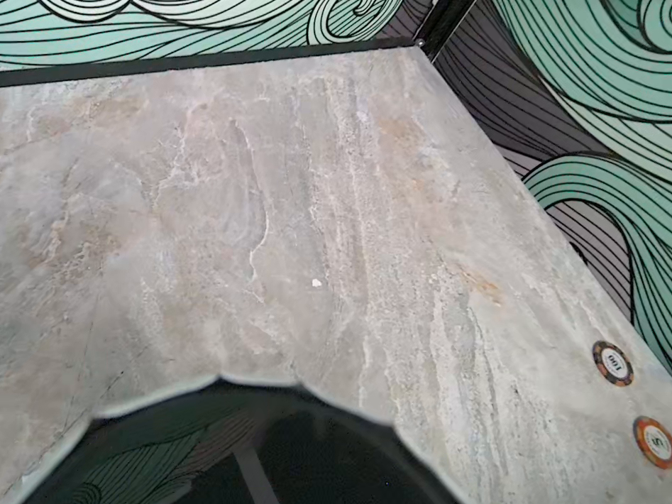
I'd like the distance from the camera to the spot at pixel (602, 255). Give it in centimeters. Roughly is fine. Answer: I'd say 65 centimeters.
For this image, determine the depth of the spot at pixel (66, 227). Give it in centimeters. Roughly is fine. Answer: Roughly 34 centimeters from the viewpoint.
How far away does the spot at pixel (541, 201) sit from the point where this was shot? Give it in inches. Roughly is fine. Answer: It's roughly 27 inches from the lens.
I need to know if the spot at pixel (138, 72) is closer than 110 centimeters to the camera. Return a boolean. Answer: True
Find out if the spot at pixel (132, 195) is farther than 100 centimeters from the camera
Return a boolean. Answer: False
